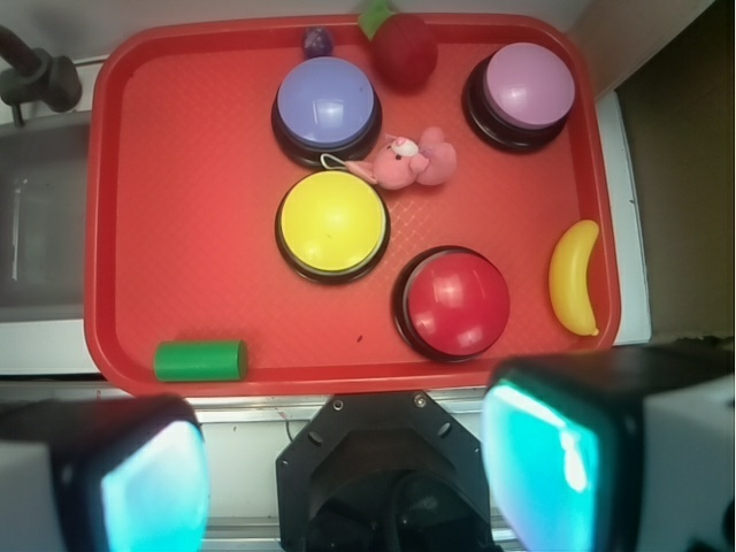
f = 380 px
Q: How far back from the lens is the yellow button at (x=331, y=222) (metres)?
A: Looks like 0.259 m.
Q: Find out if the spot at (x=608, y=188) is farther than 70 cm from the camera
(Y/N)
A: N
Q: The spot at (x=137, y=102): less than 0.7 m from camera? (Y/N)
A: Y
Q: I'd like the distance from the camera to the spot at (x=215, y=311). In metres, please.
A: Roughly 0.288 m.
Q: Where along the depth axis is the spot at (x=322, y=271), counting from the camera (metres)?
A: That's 0.263 m.
